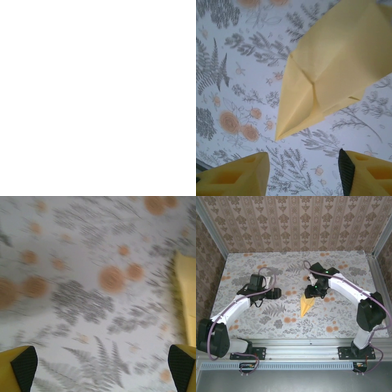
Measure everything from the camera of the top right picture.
How far must I translate sideways so my jaws align with the paper plane at pixel (343,61) (inches)? -> 1.6 inches right.
How much up-down offset separates the paper plane at pixel (343,61) from the TCP's approach line in the tool frame (inches)? -> 1.4 inches up.
